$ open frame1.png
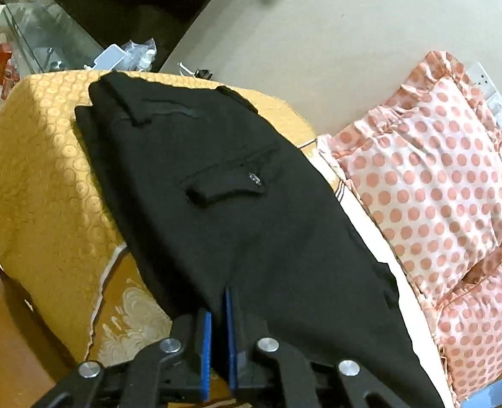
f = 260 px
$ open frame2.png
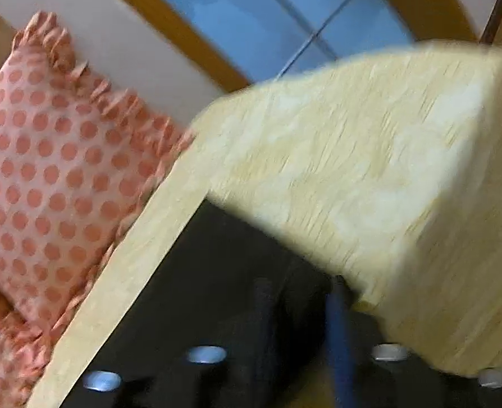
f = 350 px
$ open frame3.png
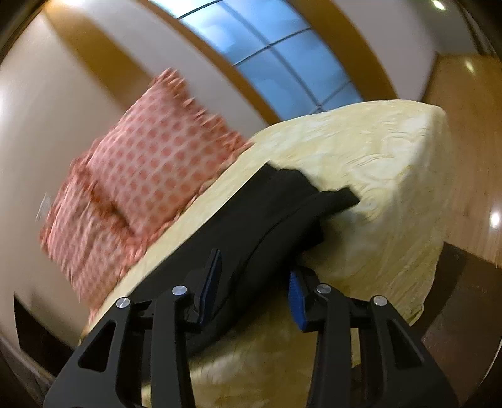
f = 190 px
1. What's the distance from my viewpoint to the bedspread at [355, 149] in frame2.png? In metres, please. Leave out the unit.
0.181
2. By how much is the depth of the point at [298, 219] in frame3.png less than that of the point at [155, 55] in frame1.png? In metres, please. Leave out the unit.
0.455
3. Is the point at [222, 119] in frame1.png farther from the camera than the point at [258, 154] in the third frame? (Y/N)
N
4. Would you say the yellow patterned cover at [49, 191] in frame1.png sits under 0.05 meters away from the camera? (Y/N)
N
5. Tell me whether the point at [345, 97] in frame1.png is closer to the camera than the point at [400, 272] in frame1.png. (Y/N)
N
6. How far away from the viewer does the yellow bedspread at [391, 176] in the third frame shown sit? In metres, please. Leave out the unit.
0.105
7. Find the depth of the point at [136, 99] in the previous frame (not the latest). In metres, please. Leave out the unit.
0.553
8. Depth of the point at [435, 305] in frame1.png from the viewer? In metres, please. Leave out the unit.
0.483
